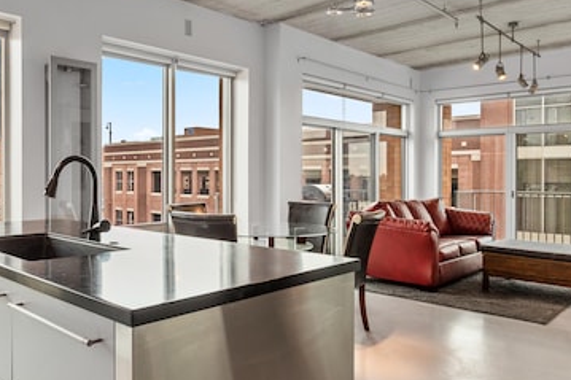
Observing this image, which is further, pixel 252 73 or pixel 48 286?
pixel 252 73

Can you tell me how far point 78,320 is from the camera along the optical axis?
1.27m

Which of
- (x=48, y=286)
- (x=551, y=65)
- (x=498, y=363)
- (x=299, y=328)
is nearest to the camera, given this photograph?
(x=48, y=286)

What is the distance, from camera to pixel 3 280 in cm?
156

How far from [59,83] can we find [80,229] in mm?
2018

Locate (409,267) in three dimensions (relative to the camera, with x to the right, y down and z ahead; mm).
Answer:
(1206, 784, 5545)

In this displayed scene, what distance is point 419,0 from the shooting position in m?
5.43

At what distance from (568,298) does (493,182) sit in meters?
3.56

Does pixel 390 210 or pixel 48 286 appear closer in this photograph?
pixel 48 286

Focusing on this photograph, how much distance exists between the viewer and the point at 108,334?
1184 mm

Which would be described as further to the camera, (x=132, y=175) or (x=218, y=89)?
(x=218, y=89)

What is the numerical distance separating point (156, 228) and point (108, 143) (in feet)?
3.19

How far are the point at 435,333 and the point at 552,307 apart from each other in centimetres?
149

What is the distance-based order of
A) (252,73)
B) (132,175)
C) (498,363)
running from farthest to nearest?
1. (252,73)
2. (132,175)
3. (498,363)

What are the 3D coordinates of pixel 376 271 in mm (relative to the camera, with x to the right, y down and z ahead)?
(924, 861, 5794)

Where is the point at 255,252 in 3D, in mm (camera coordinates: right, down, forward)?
(-120, 234, 1986)

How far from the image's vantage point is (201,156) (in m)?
5.70

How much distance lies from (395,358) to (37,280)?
105 inches

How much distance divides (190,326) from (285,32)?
5.39 m

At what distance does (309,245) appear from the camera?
14.5ft

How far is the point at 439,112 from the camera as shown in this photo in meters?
9.09

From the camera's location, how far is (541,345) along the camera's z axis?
12.9 ft

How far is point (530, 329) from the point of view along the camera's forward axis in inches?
170
